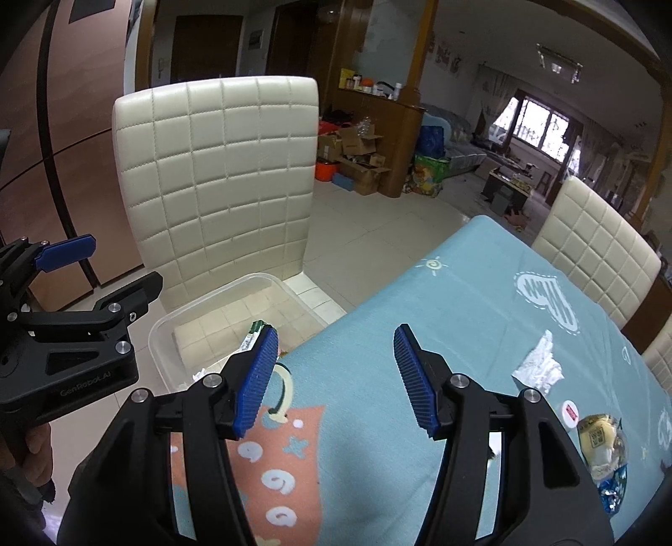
Query: Tell me the distance between the camera and point (230, 347). Answer in a sentence.
Result: It's about 20.5 in away.
Query: Which object, point (282, 292) or point (156, 331), has more distance to the camera? Answer in a sentence.
Result: Point (282, 292), it's more distant.
Query: Point (513, 98) and point (300, 380): which is further from the camera? Answer in a sentence.
Result: That's point (513, 98).
Query: How far into the scene is point (457, 318), counting from the camera? Tell me briefly.
Result: 10.7 in, roughly.
Query: For this image, is point (466, 136) less than 290 in away from the camera? Write 1 for yes and 0 for no.
Result: 1
Query: Tell me the distance between point (457, 318) and point (466, 136). Answer in a sentence.
Result: They're about 209.2 in apart.
